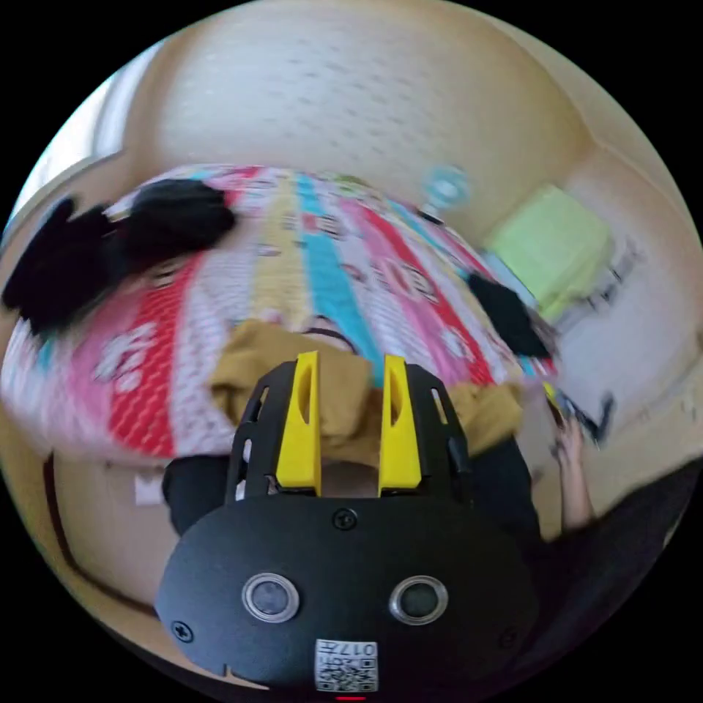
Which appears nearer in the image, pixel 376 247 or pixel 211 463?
pixel 211 463

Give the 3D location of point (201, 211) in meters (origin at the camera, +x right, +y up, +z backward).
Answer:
(-0.329, 0.314, -0.302)

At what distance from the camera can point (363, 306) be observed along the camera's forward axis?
431 mm

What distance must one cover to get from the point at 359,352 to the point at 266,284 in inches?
8.47

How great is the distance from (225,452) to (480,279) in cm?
93.3

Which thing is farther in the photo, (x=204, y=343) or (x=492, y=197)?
(x=492, y=197)

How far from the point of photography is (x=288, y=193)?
27.71 inches

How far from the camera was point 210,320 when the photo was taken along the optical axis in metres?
0.259

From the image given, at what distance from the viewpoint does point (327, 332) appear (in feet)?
1.130

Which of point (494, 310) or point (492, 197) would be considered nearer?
point (494, 310)

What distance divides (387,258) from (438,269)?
0.240m

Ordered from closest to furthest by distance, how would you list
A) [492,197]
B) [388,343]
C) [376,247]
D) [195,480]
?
[195,480] < [388,343] < [376,247] < [492,197]

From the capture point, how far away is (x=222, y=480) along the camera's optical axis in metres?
0.197

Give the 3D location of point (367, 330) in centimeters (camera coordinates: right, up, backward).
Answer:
(2.4, 5.1, -38.7)

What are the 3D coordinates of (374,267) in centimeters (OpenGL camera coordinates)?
(5.6, 25.3, -54.8)

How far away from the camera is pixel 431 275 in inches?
25.66

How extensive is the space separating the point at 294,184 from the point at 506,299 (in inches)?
44.77

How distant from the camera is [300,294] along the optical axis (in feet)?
1.219

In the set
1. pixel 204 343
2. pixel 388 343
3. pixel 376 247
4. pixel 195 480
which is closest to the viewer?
pixel 195 480

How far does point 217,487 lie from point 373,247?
2.331 ft

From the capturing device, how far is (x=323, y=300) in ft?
1.269

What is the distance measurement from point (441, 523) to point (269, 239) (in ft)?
1.911

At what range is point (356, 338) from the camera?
360mm
